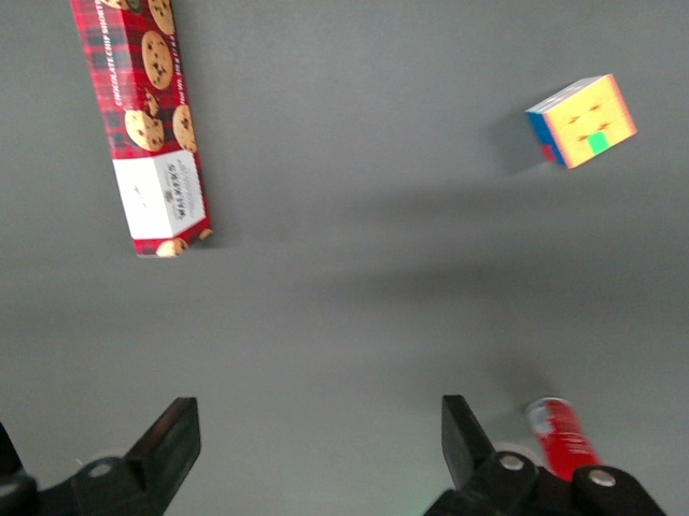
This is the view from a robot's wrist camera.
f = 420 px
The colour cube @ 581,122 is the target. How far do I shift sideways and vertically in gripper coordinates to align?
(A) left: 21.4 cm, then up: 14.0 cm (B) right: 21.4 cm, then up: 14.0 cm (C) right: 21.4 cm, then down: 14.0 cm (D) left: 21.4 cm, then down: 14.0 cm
B

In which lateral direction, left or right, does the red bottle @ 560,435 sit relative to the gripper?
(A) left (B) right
B

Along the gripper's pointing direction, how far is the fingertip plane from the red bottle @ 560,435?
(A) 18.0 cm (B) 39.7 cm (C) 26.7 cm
C

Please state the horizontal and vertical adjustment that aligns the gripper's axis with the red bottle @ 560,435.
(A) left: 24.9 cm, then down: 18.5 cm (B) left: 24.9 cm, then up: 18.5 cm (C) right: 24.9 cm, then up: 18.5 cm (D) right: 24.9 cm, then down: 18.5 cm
D

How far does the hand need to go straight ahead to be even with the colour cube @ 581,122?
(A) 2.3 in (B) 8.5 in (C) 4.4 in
B

